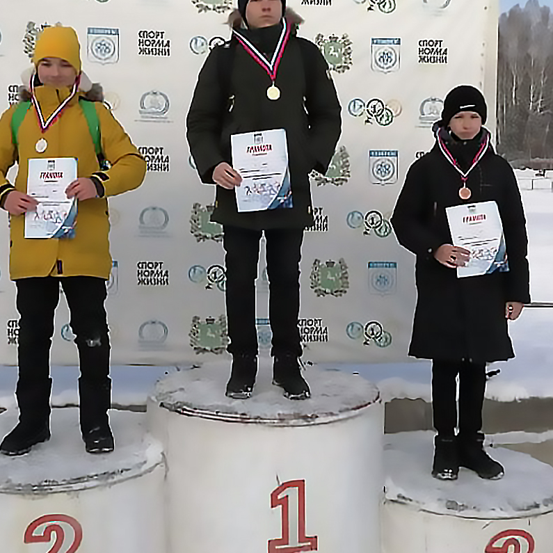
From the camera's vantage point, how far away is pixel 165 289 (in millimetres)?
3952

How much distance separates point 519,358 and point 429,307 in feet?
6.23

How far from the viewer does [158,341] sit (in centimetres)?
398

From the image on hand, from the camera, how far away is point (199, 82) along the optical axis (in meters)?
2.78

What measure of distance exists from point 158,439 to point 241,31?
4.96ft

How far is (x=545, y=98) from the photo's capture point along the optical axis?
3068 centimetres

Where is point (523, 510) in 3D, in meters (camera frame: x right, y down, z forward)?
(0.86, 0.81, 2.77)

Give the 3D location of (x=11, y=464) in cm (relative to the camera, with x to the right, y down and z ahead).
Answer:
(-91, 64, 266)

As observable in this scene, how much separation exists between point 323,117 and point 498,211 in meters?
0.73

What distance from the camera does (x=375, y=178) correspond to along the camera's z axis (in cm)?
404

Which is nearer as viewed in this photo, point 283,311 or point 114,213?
point 283,311

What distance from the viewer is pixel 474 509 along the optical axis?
276cm

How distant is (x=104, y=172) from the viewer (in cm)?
263

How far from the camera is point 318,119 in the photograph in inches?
110

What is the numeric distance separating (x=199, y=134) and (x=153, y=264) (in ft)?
4.35

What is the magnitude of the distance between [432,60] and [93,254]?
221 cm

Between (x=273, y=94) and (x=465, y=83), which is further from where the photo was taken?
(x=465, y=83)

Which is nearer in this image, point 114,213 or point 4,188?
point 4,188

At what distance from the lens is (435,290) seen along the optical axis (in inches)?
116

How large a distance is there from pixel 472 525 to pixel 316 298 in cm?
159

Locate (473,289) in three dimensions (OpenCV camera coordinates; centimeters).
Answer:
(72, 5, 287)
